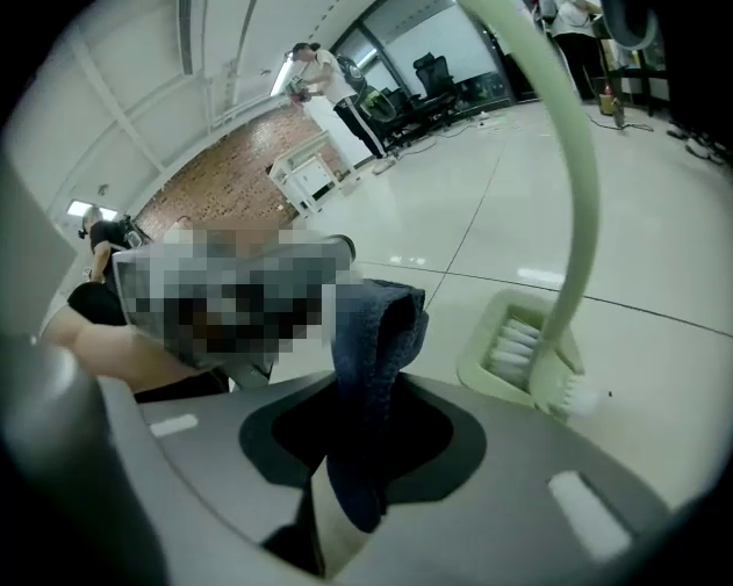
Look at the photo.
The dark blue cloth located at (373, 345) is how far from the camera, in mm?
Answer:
74 mm.
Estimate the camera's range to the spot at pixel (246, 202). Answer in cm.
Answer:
294.3 cm.
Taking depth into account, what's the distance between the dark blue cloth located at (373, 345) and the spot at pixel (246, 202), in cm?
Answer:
421.9 cm.
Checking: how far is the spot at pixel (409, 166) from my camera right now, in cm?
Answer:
107.7 cm.
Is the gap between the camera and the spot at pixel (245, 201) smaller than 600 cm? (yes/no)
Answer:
Yes.
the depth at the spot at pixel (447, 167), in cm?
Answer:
67.6 cm.
